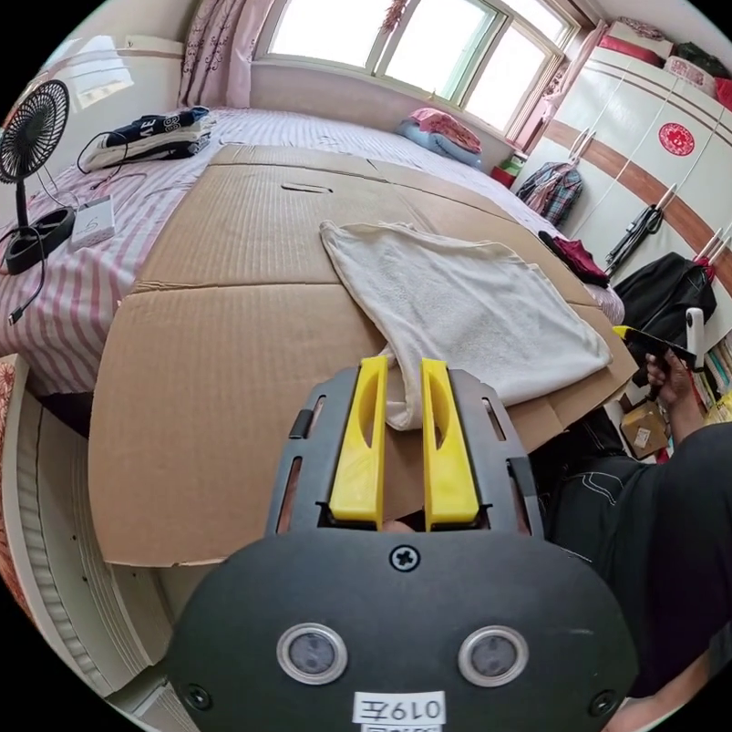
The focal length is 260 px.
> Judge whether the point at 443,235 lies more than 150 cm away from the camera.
No.
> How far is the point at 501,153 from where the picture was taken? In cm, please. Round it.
285 cm.
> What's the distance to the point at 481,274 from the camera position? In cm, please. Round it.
63 cm.
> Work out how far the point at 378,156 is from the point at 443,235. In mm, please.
1211 mm.
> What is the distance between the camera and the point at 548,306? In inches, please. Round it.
26 in.
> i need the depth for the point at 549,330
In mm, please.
589 mm.
